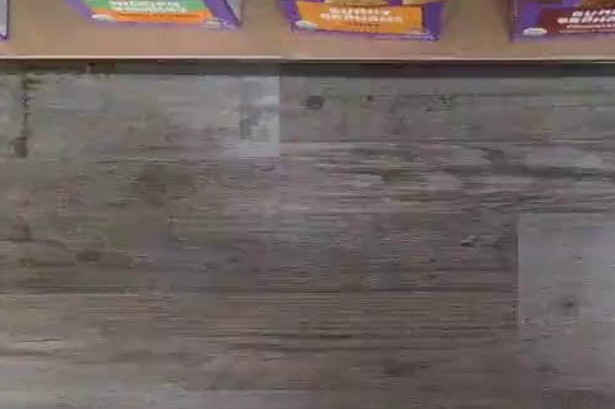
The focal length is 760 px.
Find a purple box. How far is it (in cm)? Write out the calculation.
Position in the image: (370, 14)
Endpoints: (286, 16), (441, 16)
Apparent size = 441 − 286 = 155 px
Physical size ≈ 13.6 cm
Distance from the camera = focal length × physical size / apparent size = 760 × 13.6 / 155 = 66.7 cm
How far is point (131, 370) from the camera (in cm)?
80.2
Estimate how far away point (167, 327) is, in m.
0.80
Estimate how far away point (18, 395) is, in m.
0.81
